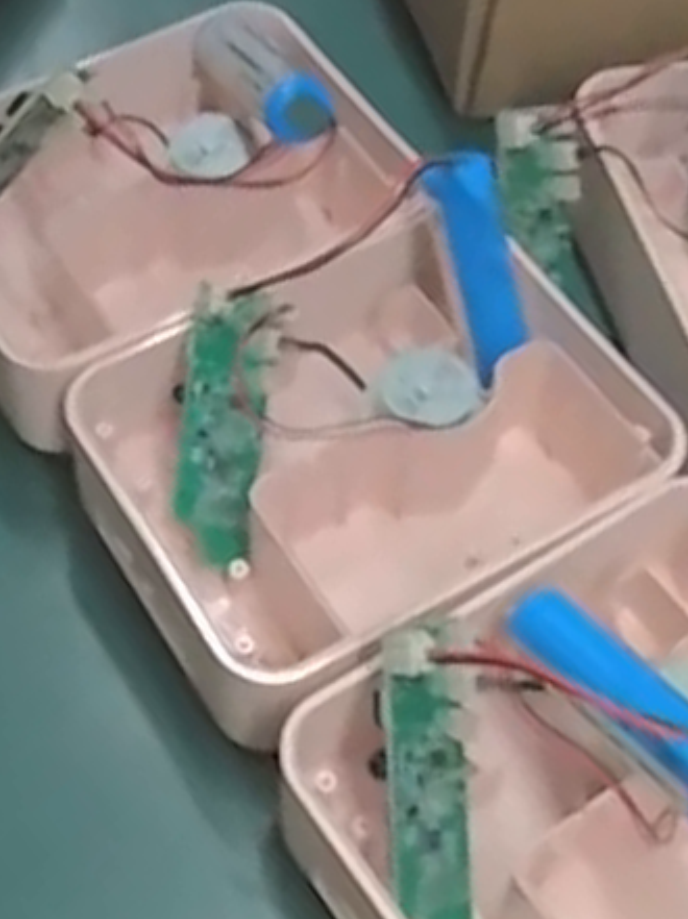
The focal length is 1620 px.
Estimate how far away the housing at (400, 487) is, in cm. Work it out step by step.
Edge pixels: (139, 603), (573, 304)
Physical span ≈ 13.3 cm
Span in pixels = sqrt((573 - 139)^2 + (603 - 304)^2) = 527 px
Depth = focal length * physical span / span in pixels = 1620 * 13.3 / 527 = 40.9 cm
